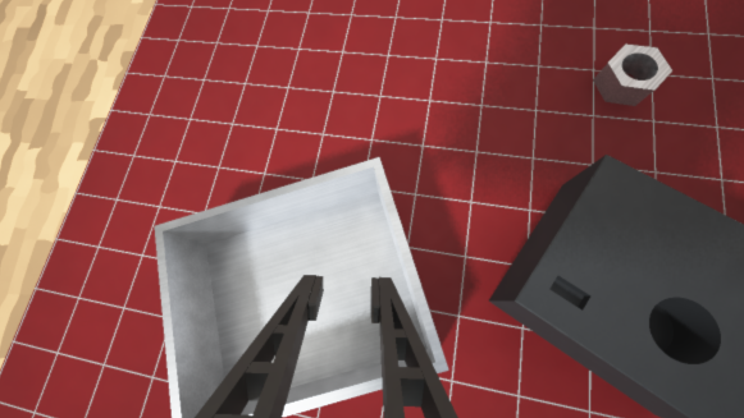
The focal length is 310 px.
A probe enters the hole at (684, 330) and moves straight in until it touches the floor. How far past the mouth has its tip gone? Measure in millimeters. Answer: 19mm
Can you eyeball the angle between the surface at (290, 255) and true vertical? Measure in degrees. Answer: 90°
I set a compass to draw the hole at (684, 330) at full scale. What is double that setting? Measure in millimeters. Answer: 22mm
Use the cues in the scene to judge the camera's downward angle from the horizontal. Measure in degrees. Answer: 73°
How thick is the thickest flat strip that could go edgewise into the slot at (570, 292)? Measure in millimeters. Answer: 6mm
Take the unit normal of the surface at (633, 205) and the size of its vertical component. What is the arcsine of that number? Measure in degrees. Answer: 90°
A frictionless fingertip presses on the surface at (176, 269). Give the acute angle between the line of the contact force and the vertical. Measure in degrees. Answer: 90°
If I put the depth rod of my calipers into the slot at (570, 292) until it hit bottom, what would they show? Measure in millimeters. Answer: 4mm
